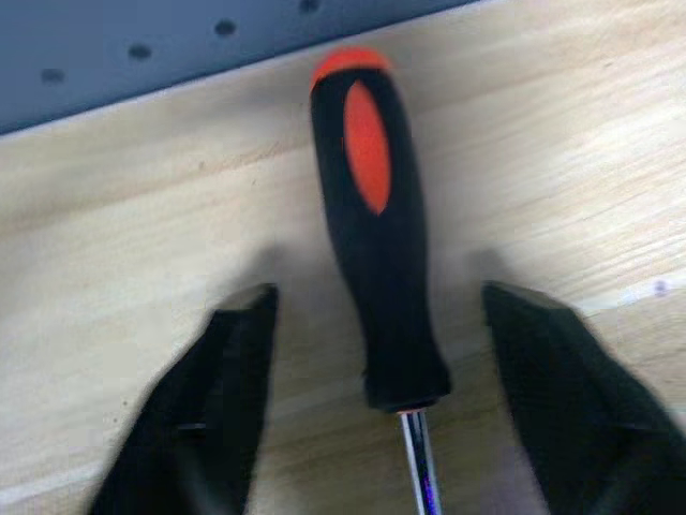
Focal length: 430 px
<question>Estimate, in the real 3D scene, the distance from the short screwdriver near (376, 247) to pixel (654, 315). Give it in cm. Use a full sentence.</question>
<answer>Between the short screwdriver near (376, 247) and pixel (654, 315), the distance is 7.5 cm.</answer>
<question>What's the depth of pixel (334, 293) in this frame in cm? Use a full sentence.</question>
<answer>From the lens, pixel (334, 293) is about 11.0 cm away.</answer>
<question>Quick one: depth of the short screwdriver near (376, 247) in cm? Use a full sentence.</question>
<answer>The picture puts the short screwdriver near (376, 247) at a depth of 9.9 cm.</answer>
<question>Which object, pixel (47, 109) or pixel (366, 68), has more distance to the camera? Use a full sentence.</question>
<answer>Depth comparison of pixel (47, 109) and pixel (366, 68): the farther is pixel (47, 109).</answer>
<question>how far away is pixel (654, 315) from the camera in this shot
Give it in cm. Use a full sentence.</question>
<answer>From where the picture was taken, pixel (654, 315) is about 10.7 cm away.</answer>
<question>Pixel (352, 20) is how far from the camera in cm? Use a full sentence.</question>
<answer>Pixel (352, 20) sits 13.0 cm from the camera.</answer>
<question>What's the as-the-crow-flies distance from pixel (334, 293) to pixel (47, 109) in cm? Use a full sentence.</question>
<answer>The 3D distance between pixel (334, 293) and pixel (47, 109) comes to 11.0 cm.</answer>
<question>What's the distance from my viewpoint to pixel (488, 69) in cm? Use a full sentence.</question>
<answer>The distance between the camera and pixel (488, 69) comes out to 12.6 cm.</answer>
